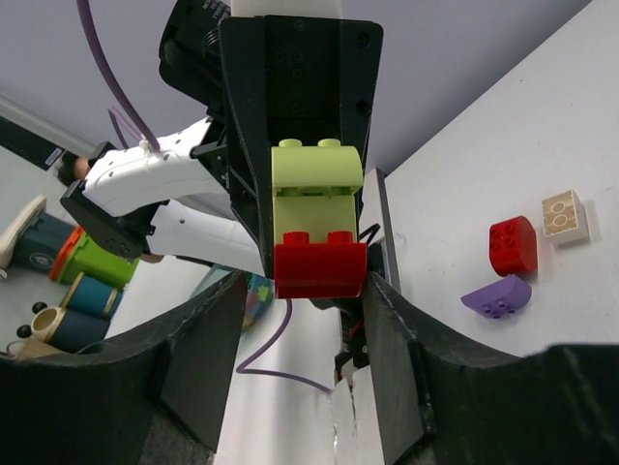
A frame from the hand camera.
Does the camera see the loose red lego seen at (513, 245) at a greater distance than the spot at (462, 18)? Nope.
Does the camera see the spot at (316, 189) at a greater distance than the spot at (310, 138)? Nope.
Does the camera see the spot at (246, 109) at a greater distance than the spot at (89, 56)? Nope.
Does the camera see the spot at (187, 336) at a greater distance than the spot at (304, 138)? Nope.
distance the loose red lego seen at (513, 245) and the spot at (316, 189)
Report lengths in millimeters. Digits only. 318
How far off is the spot at (310, 138) from the spot at (304, 138), in millimeters? Digits only. 4
Q: distance between the spot at (187, 336) and the spot at (246, 109), in millimeters? Digits only. 125
